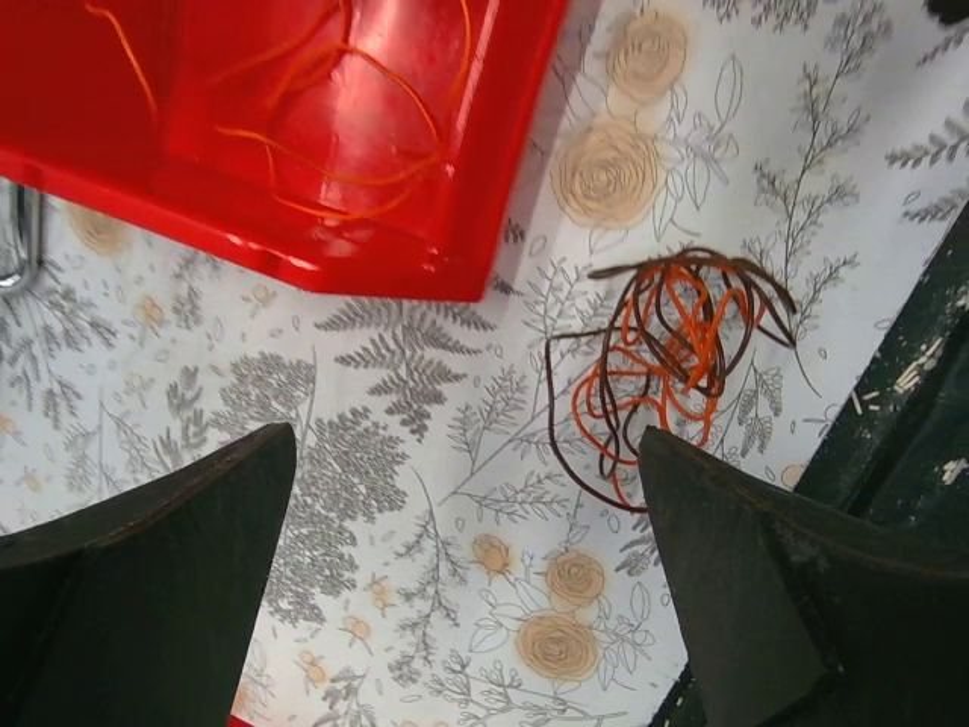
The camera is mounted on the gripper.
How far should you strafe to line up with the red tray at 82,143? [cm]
left by 14.5
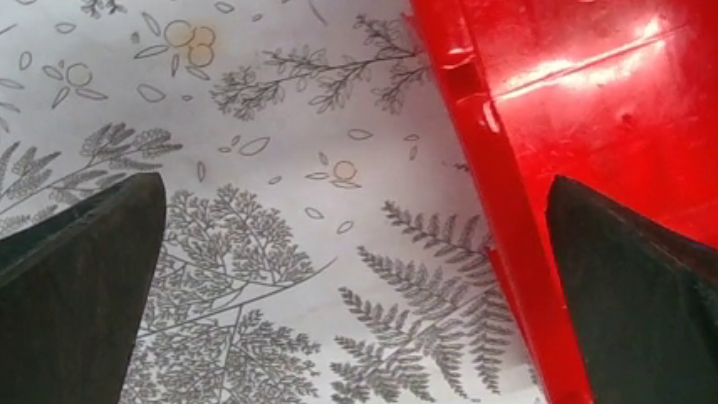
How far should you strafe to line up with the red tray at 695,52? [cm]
right by 11.3
